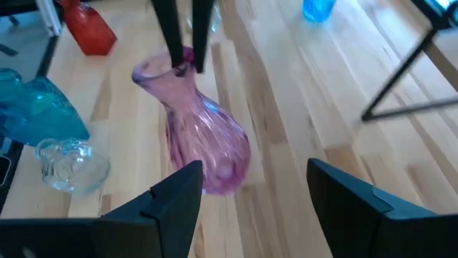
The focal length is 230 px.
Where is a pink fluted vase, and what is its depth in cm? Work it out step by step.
Location: (207, 139)
Edges: (151, 57), (234, 189)
Span in pixels = sqrt((234 - 151)^2 + (189 - 57)^2) = 156 px
Real span ≈ 10.5 cm
Distance = focal length * real span / span in pixels = 230 * 10.5 / 156 = 15.5 cm
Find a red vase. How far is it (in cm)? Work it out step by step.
Location: (94, 36)
Edges: (72, 35), (100, 16)
Span in pixels = sqrt((100 - 72)^2 + (35 - 16)^2) = 34 px
Real span ≈ 6.0 cm
Distance = focal length * real span / span in pixels = 230 * 6.0 / 34 = 40.6 cm
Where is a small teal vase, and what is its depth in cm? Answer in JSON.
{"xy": [39, 115], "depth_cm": 27.6}
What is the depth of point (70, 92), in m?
0.41
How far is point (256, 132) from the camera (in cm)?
34.1
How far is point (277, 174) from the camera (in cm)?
30.8
